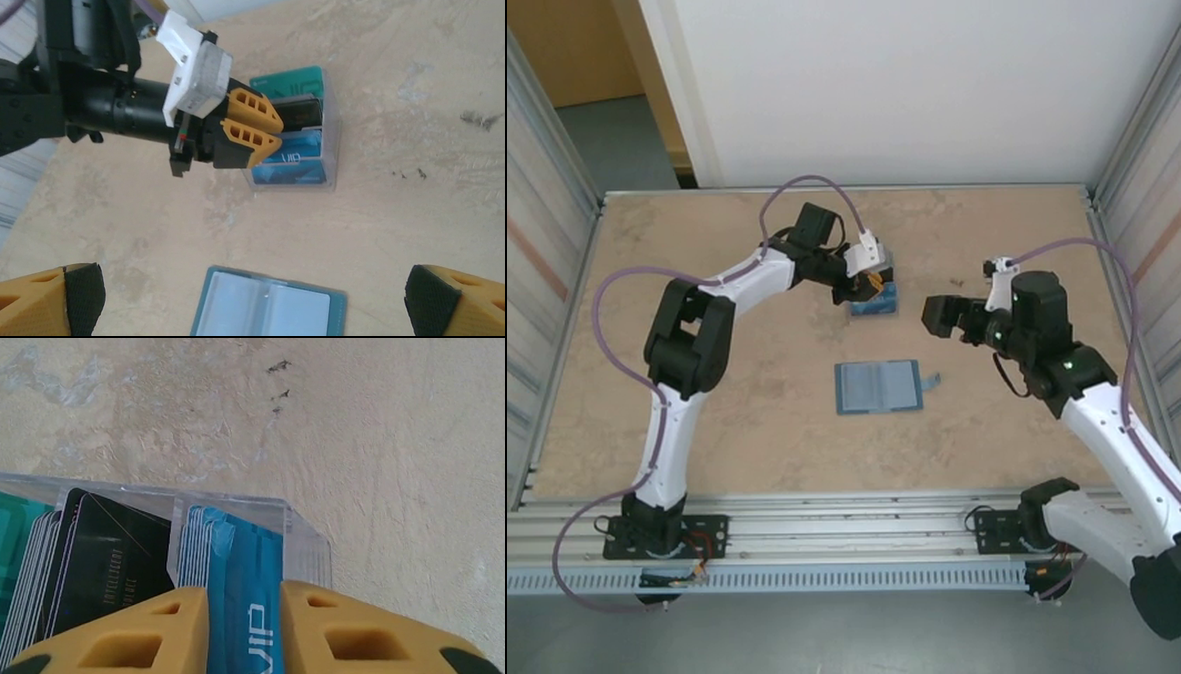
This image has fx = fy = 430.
To bring the tool in line with the black card at <108, 556>, nudge it left.
The Euclidean distance from the gripper fingertips to the blue card at <248, 551> is 4 centimeters.
In the pointing direction, the distance still to close between the jaws and the black card at <108, 556> is 2 centimeters.
